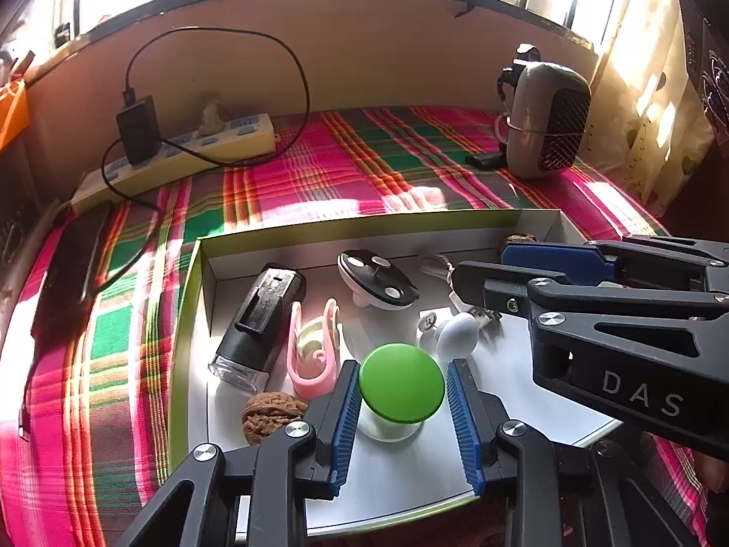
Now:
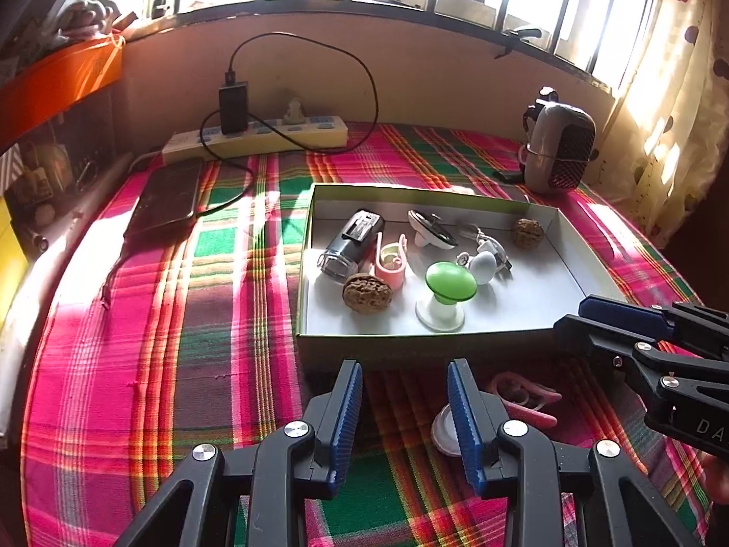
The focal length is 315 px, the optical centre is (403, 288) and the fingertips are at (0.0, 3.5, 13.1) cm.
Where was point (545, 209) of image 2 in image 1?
[542, 213]
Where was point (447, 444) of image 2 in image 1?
out of view
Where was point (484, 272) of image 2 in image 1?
[461, 348]
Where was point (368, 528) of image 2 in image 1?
out of view
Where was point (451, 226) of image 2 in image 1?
[409, 258]
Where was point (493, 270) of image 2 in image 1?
[475, 337]
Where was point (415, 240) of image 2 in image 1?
[353, 299]
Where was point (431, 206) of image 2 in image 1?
[377, 237]
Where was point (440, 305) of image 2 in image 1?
[392, 423]
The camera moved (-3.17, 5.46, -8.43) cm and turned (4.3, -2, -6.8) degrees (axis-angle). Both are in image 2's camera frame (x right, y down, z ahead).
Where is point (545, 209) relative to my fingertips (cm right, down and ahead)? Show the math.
Same point in image 1: (542, 213)
Lens distortion: too large to triangulate
Estimated depth ≈ 28.8 cm
Right of the camera ≈ 14.4 cm
Down from the camera ≈ -8.0 cm
Offset = (right, down, depth) − fingertips = (14.4, -8.0, 28.8) − (0.0, 3.5, 13.1) = (14.4, -11.5, 15.7) cm
If I closed now, would that point be between the fingertips? no
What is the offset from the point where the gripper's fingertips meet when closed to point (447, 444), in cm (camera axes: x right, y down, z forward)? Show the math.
Same point in image 1: out of view, so can't triangulate
Estimated depth ≈ 13.7 cm
Right of the camera ≈ 2.1 cm
Down from the camera ≈ 7.5 cm
Offset = (right, down, depth) − fingertips = (2.1, 7.5, 13.7) − (0.0, 3.5, 13.1) = (2.1, 4.0, 0.6) cm
If I closed now, would that point be between the fingertips? no
